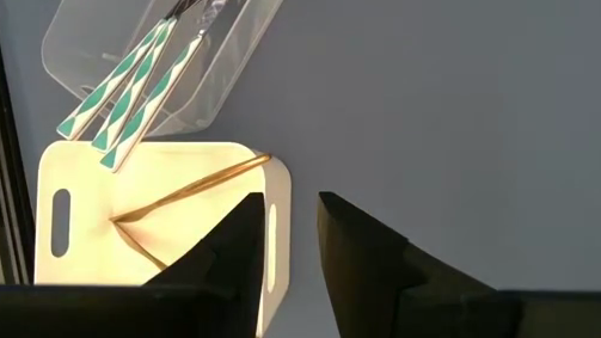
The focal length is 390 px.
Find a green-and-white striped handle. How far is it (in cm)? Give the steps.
Location: (73, 126)
Edge pixels: (63, 137), (153, 42)
Size in the image = √((153 - 63)² + (137 - 42)²) = 131 px
Actual size ≈ 9.8 cm
Depth = focal length × actual size / size in the image = 390 × 9.8 / 131 = 29.2 cm
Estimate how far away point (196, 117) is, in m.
0.309
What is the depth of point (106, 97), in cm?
28.4
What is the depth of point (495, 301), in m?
0.038
